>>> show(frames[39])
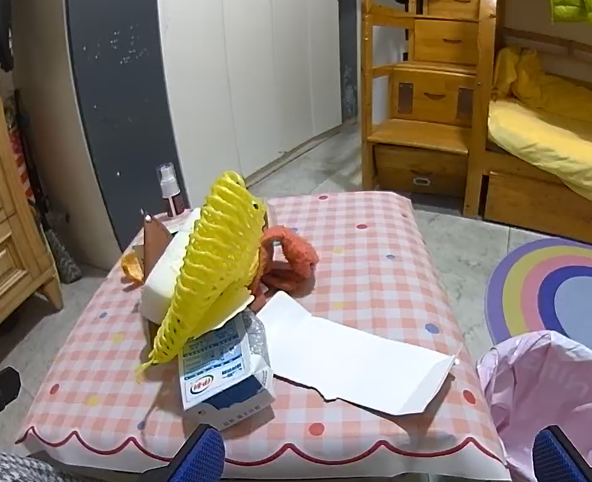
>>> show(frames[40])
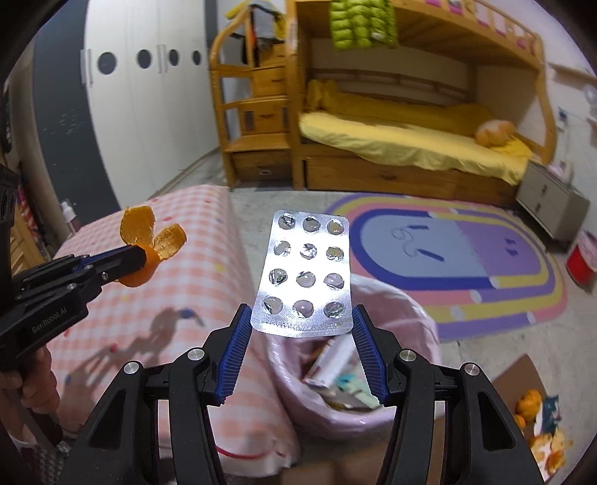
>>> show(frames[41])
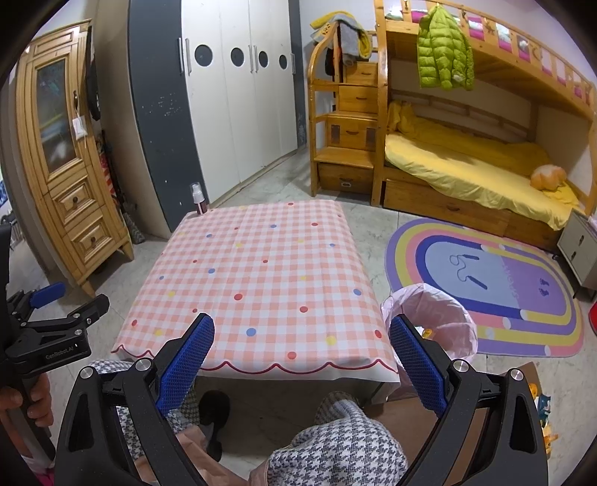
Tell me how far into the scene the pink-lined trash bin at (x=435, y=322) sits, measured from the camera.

roughly 56.7 centimetres

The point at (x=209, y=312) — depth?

roughly 35.3 centimetres

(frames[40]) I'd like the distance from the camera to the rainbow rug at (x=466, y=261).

roughly 80.5 centimetres

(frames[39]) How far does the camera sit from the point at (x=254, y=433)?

roughly 27.5 centimetres

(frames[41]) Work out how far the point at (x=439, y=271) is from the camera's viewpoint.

roughly 96.3 centimetres

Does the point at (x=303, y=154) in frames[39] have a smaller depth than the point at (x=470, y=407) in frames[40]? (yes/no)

no

